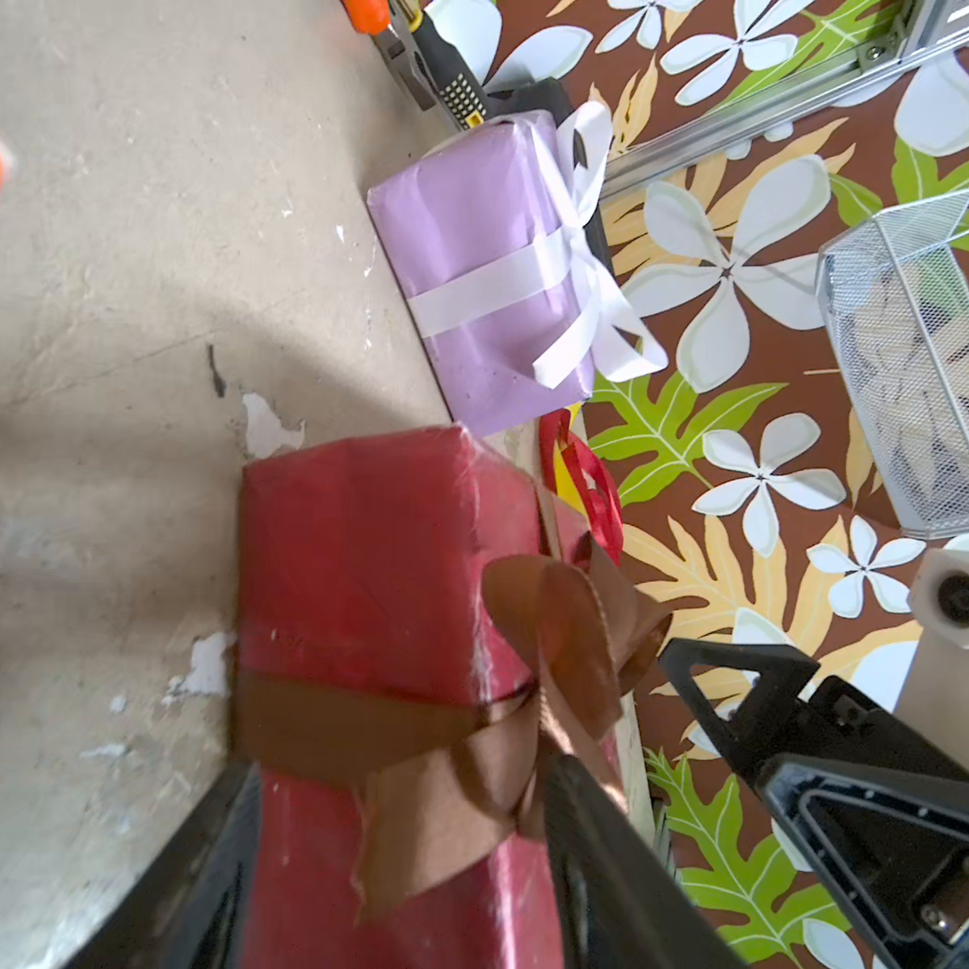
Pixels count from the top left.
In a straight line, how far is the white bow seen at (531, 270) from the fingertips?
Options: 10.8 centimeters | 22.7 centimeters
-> 22.7 centimeters
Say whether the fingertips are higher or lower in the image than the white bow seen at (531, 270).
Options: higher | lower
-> lower
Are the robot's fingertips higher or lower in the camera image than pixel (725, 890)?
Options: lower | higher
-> higher
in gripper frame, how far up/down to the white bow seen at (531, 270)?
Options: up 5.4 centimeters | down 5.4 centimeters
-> up 5.4 centimeters
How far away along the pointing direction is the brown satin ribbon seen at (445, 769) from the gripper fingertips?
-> 1.0 centimeters
